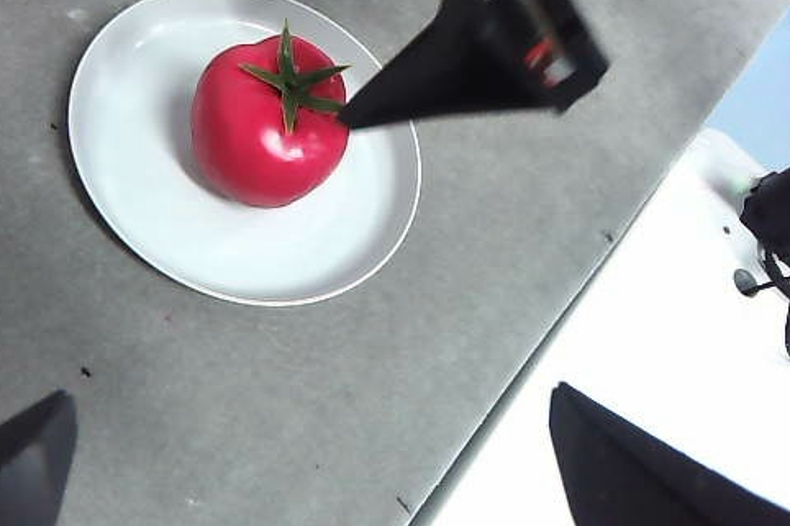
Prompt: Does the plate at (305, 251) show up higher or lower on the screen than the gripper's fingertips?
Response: higher

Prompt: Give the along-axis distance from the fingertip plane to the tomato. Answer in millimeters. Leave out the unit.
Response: 229

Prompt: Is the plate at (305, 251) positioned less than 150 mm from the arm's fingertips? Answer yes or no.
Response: no

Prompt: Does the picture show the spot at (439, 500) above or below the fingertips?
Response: below

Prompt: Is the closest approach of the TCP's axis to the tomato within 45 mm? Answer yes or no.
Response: yes

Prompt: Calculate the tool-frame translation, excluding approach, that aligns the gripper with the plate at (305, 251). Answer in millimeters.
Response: left: 6, then down: 74

